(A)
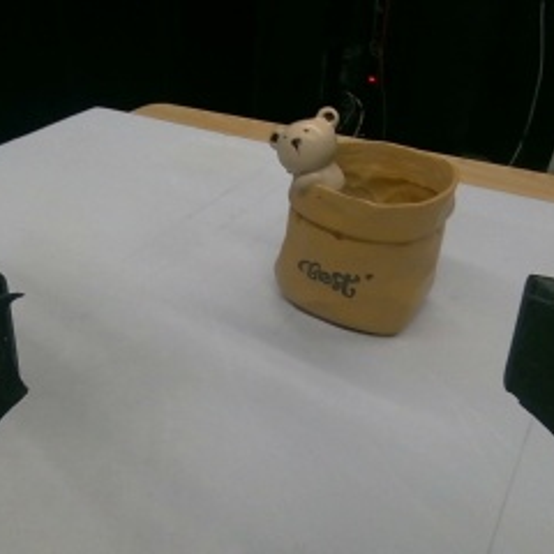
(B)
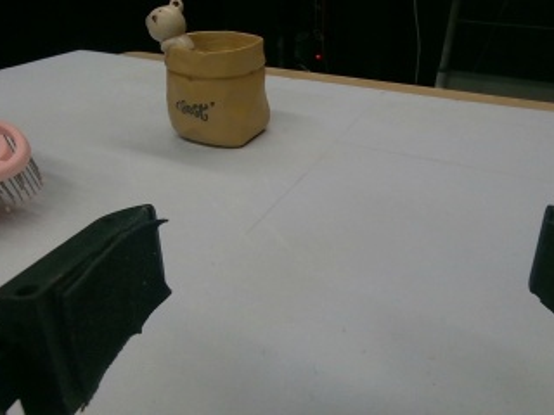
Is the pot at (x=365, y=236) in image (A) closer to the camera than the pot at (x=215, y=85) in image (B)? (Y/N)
Y
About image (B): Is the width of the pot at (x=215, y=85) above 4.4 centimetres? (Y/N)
Y
